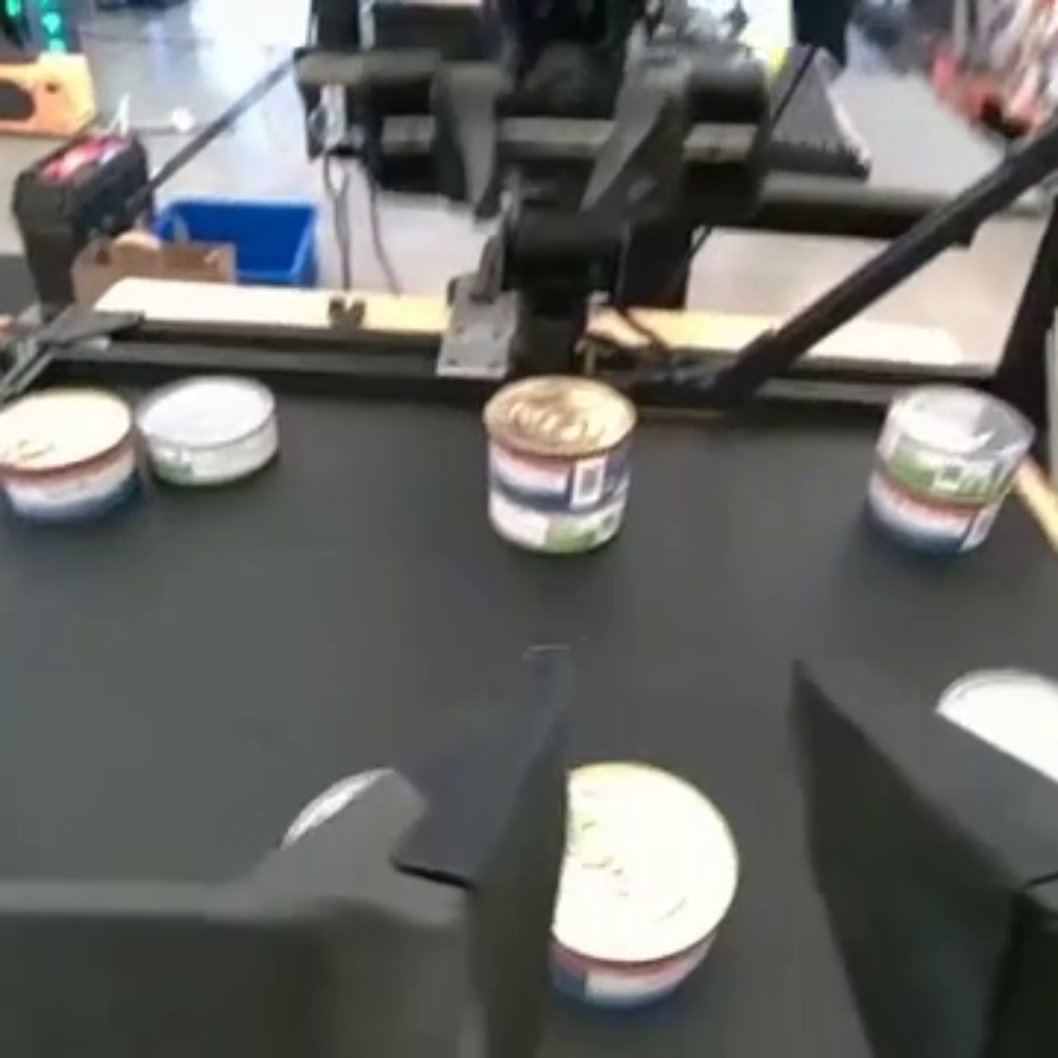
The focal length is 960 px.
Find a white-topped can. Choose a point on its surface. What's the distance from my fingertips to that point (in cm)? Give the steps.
Where the fingertips would meet: pixel (678, 705), depth ≈ 11.0 cm
White-topped can: pixel (207, 415), depth ≈ 61.2 cm
Forward = object depth - fingertip depth = 61.2 - 11.0 = 50.2 cm
Right of the fingertips ≈ -25.7 cm
Down from the fingertips ≈ -9.8 cm
Distance = √(forward² + right² + down²) = √(50.2² + (-25.7)² + (-9.8)²) = 57.2 cm
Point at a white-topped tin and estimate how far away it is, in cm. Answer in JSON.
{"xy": [1015, 706], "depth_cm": 44.9}
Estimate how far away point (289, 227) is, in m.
2.685
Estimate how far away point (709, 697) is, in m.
0.493
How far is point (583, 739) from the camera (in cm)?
46.5
